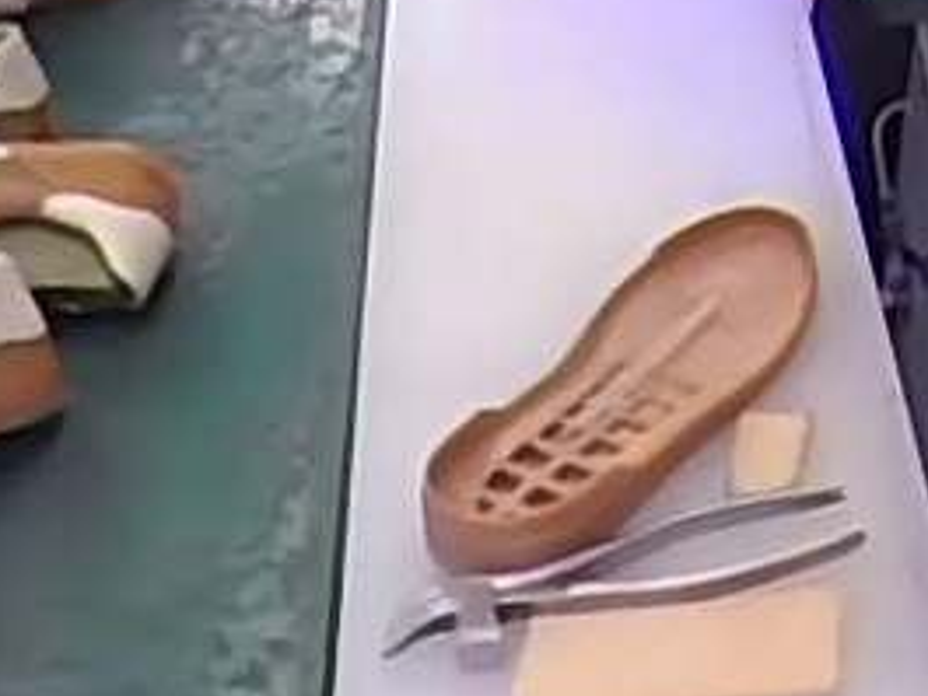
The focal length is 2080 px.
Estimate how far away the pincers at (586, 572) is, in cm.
83.4
